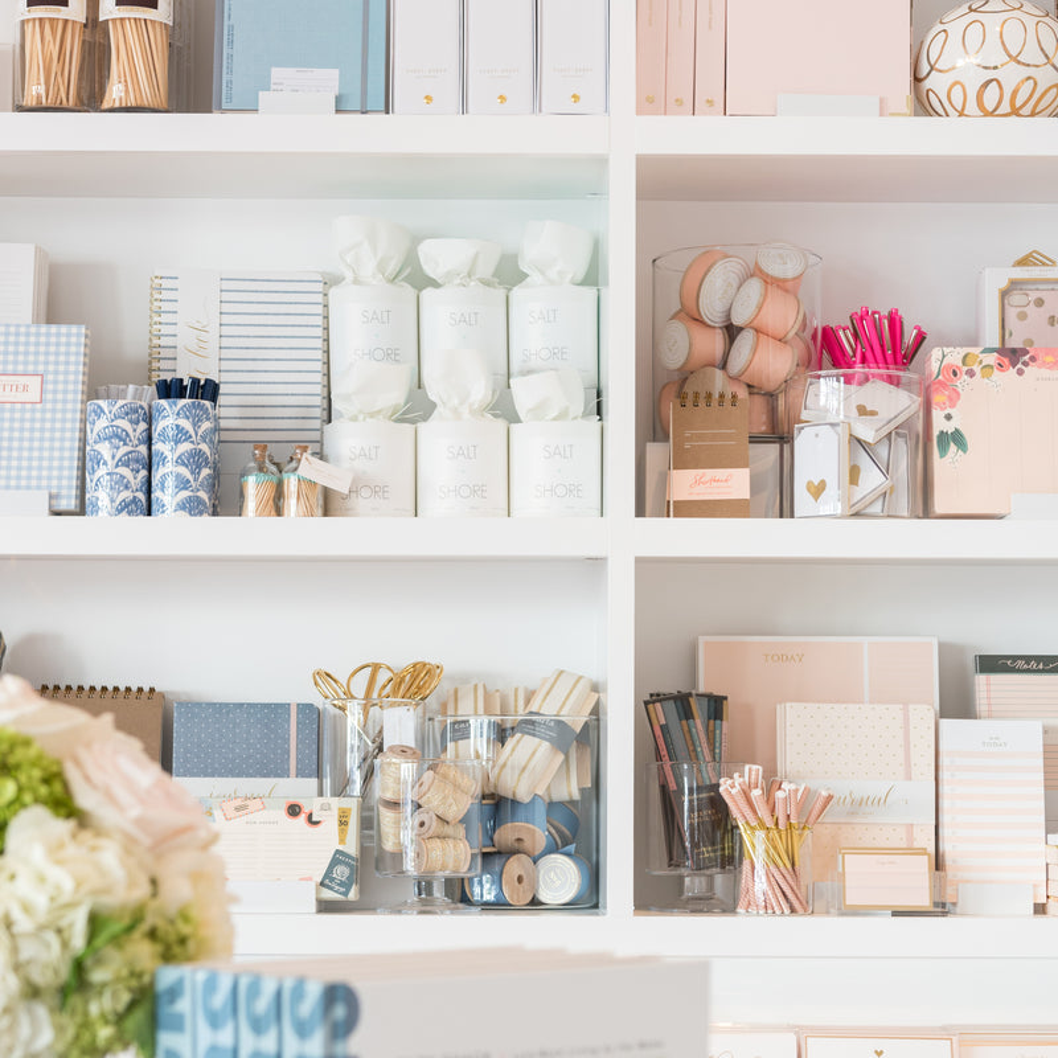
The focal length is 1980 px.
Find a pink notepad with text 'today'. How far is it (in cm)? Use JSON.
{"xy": [808, 679], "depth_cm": 186.1}
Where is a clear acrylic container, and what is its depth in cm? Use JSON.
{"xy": [734, 325], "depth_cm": 182.0}
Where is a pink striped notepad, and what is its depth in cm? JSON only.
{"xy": [992, 804], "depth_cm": 179.2}
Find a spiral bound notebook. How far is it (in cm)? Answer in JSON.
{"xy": [247, 357], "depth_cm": 185.7}
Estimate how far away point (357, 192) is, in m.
1.90
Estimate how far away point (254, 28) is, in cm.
178.6
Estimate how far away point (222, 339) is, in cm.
185.9
